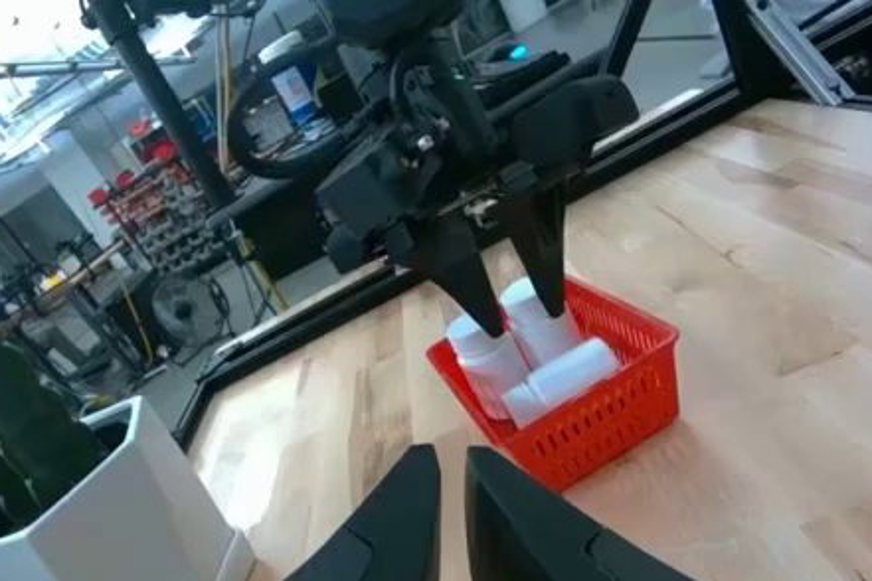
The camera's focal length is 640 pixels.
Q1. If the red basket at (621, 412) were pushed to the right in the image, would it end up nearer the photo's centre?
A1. no

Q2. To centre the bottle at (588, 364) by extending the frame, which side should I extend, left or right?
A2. right

